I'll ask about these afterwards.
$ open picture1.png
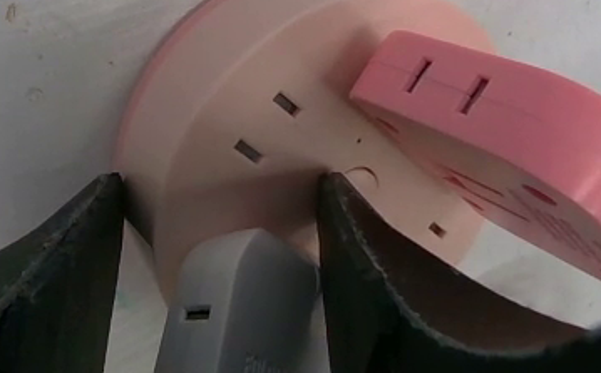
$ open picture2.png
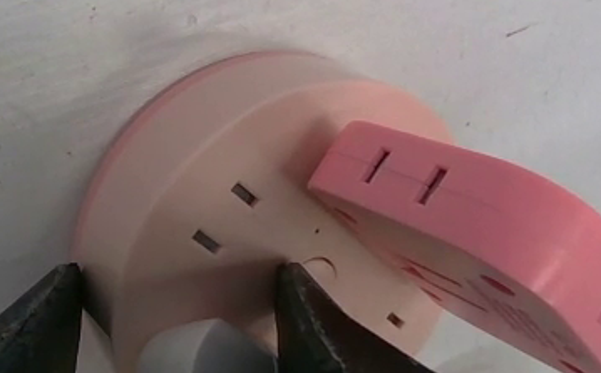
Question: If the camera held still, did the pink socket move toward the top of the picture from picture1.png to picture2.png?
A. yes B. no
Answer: B.

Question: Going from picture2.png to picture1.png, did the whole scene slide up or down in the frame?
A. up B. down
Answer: A.

